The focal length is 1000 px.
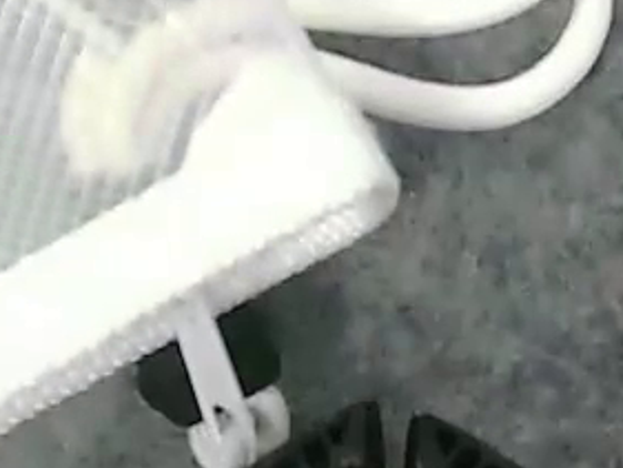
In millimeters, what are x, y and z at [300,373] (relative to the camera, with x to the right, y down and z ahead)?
(-2, 20, 141)

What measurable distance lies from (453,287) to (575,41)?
4.0cm

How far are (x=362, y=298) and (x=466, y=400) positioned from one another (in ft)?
0.069

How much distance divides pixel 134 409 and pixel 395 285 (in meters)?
0.039

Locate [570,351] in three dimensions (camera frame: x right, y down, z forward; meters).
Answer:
(0.038, 0.017, 0.142)

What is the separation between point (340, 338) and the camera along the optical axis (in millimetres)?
142

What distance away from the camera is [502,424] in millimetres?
140

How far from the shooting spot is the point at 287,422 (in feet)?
0.448

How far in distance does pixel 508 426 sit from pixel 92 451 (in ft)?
0.187

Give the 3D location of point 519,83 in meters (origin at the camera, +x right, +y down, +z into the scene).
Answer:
(0.030, -0.022, 0.144)

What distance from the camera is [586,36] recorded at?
0.474 feet

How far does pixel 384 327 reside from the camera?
143 mm

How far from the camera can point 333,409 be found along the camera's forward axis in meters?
0.141

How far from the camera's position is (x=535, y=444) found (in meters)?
0.140

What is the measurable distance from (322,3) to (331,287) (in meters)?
0.040

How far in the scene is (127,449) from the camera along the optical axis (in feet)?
0.459

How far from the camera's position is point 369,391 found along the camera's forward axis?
0.141 m

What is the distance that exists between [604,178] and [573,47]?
0.020 meters
